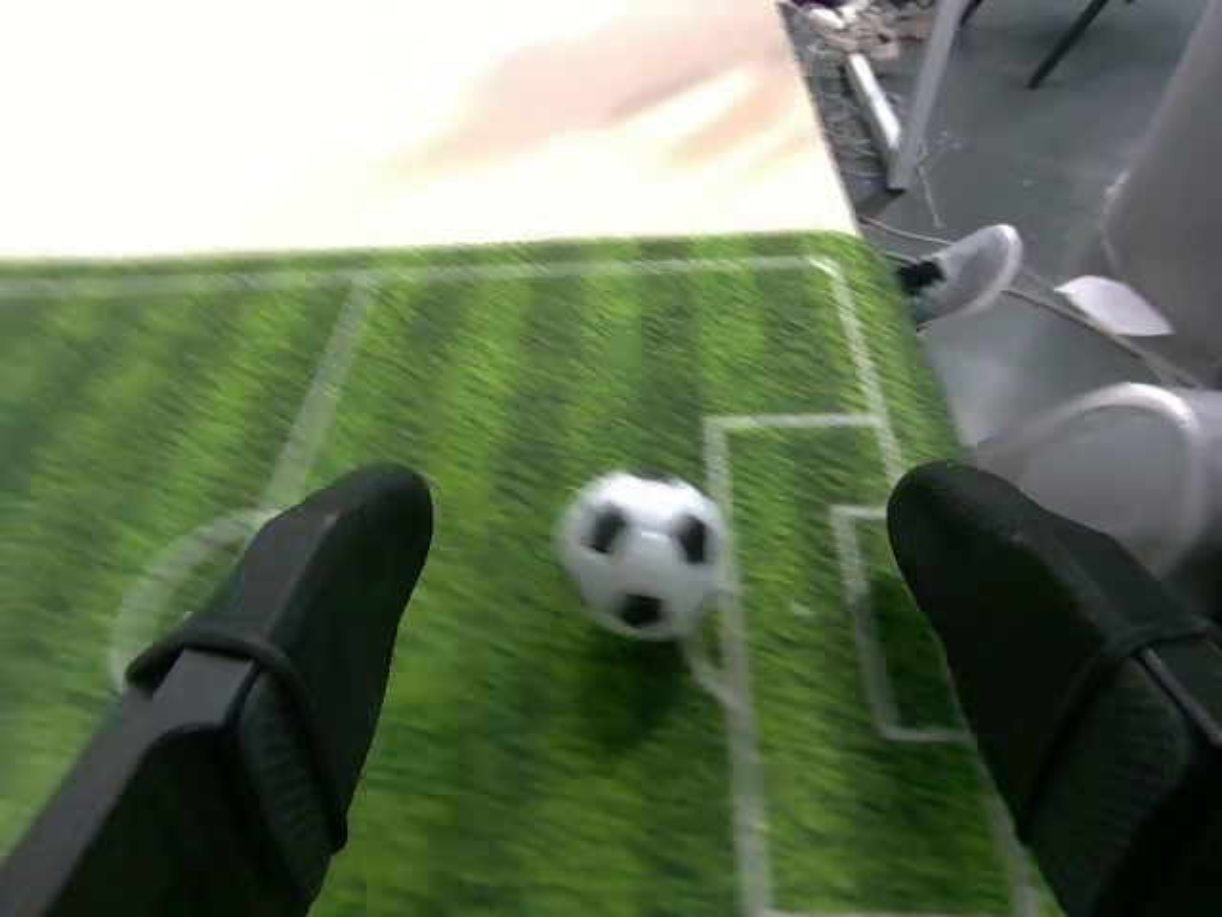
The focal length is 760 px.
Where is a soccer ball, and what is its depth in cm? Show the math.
Location: (642, 535)
Endpoints: (560, 550), (720, 563)
Size in the image = sqrt((720 - 560)^2 + (563 - 550)^2) = 161 px
Physical size: about 2.3 cm
Depth = focal length * physical size / size in the image = 760 * 2.3 / 161 = 10.9 cm
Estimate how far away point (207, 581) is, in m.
0.133
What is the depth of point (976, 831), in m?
0.092
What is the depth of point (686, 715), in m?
0.107
